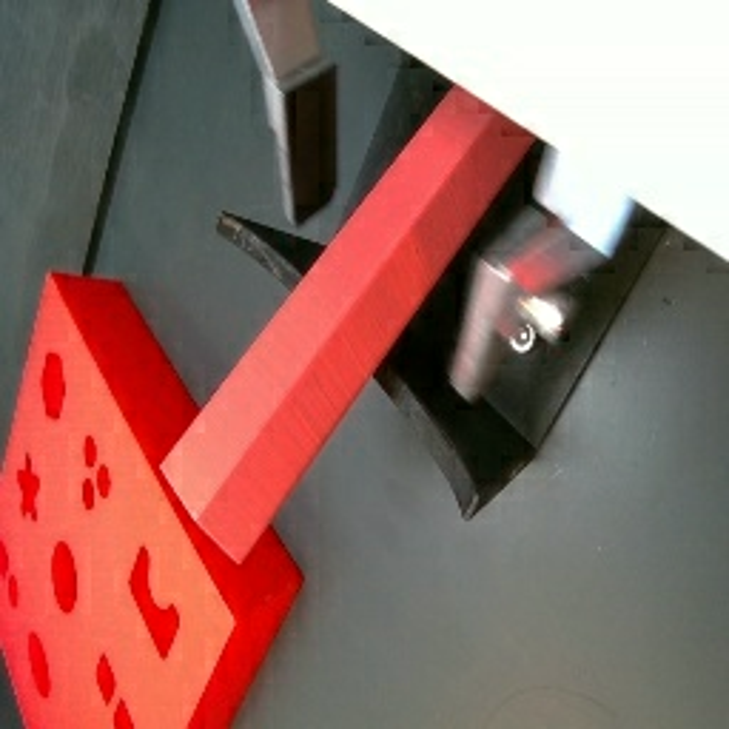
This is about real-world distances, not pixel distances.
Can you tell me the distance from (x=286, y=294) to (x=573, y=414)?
15.2 centimetres

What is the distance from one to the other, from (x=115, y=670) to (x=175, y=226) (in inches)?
8.30

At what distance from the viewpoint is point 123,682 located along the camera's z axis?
253 mm

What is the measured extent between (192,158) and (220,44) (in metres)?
0.06

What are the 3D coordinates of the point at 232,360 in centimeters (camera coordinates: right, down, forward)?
(-7.6, -0.3, 27.3)

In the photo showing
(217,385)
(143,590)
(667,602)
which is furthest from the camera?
(217,385)

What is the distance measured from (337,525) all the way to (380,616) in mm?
39

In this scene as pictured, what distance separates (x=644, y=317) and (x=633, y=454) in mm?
37

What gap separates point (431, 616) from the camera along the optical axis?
20.2 centimetres

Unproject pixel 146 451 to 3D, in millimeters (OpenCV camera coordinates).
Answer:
(-114, 34, 242)

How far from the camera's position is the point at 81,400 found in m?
0.28

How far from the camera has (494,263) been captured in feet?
0.36

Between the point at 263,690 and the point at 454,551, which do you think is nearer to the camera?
the point at 454,551

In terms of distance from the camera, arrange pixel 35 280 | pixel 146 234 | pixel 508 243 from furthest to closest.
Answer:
pixel 35 280 → pixel 146 234 → pixel 508 243

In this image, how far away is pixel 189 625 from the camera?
0.22m

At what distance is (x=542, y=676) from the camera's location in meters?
0.18

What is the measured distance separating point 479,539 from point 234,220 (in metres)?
0.14

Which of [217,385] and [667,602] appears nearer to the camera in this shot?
[667,602]

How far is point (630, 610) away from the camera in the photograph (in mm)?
159

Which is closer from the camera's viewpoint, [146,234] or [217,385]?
[217,385]

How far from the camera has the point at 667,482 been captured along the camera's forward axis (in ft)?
0.50

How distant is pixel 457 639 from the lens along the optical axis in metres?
0.20

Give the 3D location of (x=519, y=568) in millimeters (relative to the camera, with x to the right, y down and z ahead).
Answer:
(67, 61, 181)
